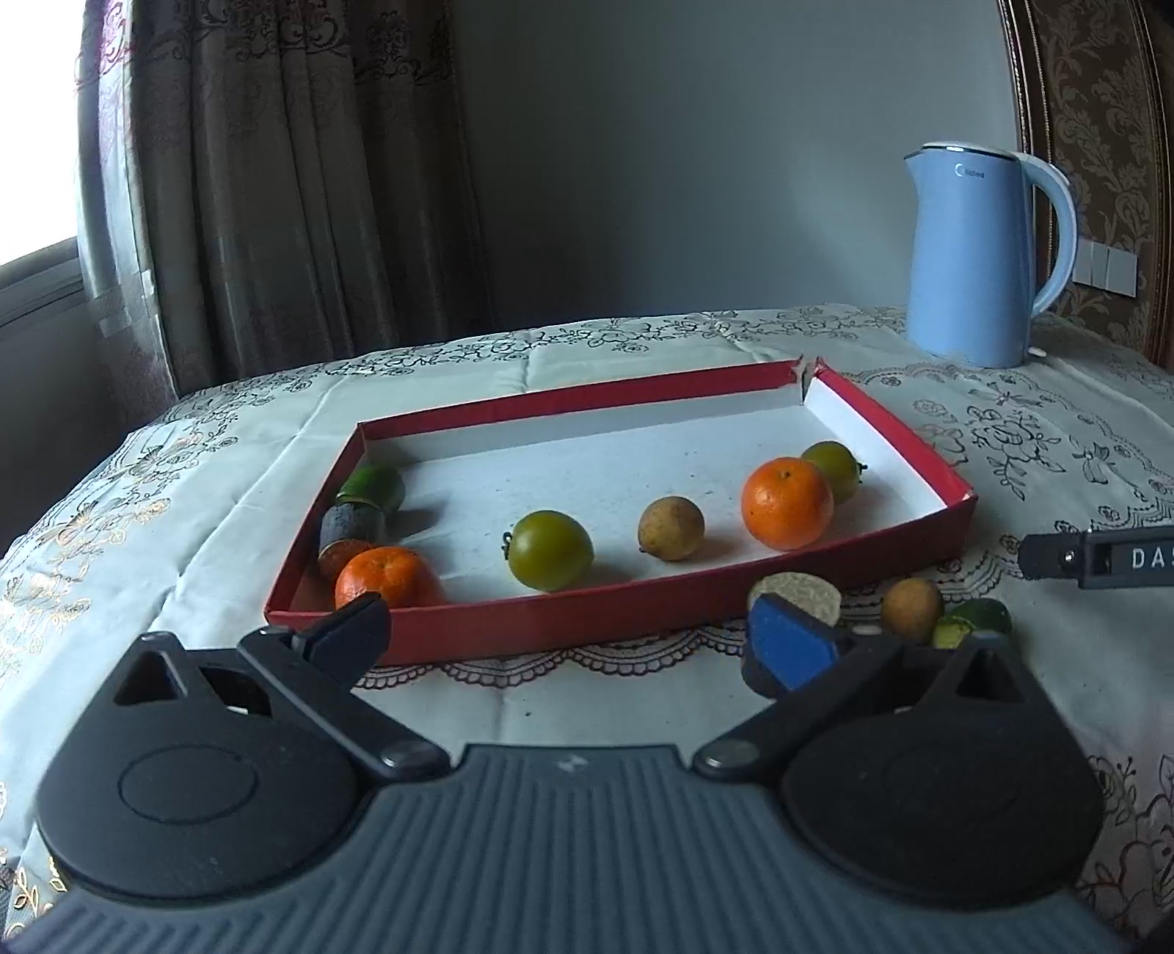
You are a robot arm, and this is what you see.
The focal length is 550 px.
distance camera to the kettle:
41.9 centimetres
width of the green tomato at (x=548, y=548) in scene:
3.4 centimetres
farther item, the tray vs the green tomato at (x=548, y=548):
The tray
